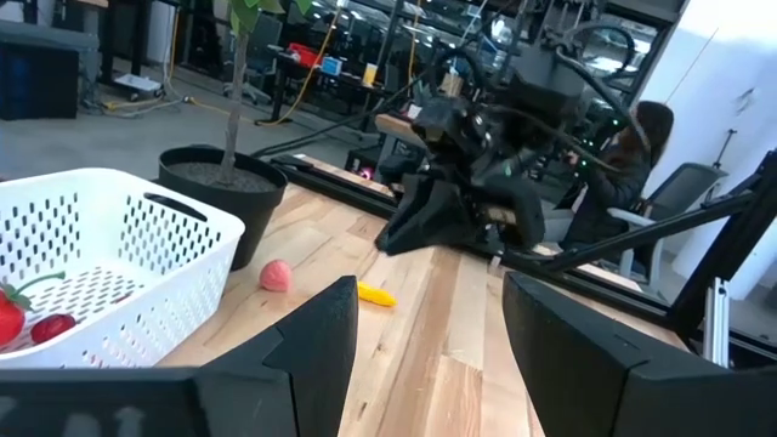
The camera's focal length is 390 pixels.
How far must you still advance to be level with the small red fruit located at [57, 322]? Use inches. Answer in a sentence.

The axial distance from the jaws to the small red fruit located at [57, 322] is 4.9 inches.

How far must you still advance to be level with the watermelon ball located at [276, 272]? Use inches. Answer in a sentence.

The axial distance from the jaws to the watermelon ball located at [276, 272] is 10.3 inches.

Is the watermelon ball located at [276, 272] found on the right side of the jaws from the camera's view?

No

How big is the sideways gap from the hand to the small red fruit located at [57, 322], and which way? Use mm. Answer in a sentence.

The horizontal offset in the image from the tool tip to the small red fruit located at [57, 322] is 235 millimeters to the left.

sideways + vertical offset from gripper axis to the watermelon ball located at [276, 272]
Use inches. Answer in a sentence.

Aligning the claw with the watermelon ball located at [276, 272] in the gripper's own frame takes 5.1 inches to the left and 5.1 inches down.

